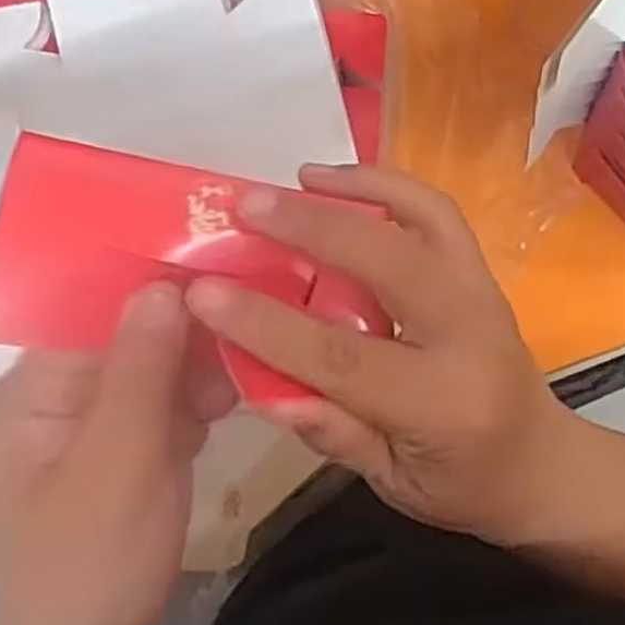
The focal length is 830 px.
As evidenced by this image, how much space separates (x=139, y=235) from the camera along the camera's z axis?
24.8 cm

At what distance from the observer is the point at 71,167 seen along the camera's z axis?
0.793 ft

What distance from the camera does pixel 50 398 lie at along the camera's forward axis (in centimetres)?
24.7

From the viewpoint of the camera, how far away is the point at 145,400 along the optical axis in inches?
9.75

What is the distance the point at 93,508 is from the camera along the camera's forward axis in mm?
244

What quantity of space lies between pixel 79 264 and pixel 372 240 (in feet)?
0.273

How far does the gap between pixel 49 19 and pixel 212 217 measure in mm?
368

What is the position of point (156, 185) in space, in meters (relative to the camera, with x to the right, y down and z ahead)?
(-0.045, -0.038, 0.248)

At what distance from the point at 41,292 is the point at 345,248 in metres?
0.085

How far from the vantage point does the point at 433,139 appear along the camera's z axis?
570 millimetres

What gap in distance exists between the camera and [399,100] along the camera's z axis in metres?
0.575

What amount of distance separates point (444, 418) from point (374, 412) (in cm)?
2.1

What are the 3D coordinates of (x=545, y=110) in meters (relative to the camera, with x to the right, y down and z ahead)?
(0.124, -0.106, 0.417)

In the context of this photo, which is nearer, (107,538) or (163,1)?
(107,538)

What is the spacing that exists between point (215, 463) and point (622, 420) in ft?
3.244

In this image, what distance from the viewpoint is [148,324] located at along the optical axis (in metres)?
0.245

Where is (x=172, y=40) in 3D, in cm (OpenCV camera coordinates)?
(-9.2, -17.9, 53.7)

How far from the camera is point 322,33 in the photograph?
51.8 cm

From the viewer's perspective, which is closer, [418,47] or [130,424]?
[130,424]

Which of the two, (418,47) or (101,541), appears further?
(418,47)
